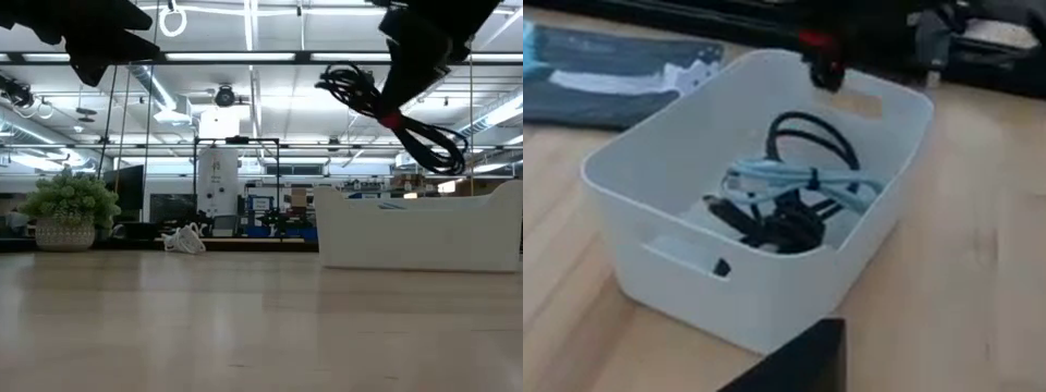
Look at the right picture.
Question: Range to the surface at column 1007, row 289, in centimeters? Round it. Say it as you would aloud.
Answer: Forty-two centimetres

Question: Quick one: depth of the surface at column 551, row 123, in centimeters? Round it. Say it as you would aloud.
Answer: Fifty-six centimetres

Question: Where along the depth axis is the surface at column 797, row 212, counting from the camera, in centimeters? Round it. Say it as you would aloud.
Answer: Forty centimetres

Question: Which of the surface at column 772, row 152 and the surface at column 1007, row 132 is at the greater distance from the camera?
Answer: The surface at column 1007, row 132

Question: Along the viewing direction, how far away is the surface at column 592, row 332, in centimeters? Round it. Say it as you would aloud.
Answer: Thirty-eight centimetres

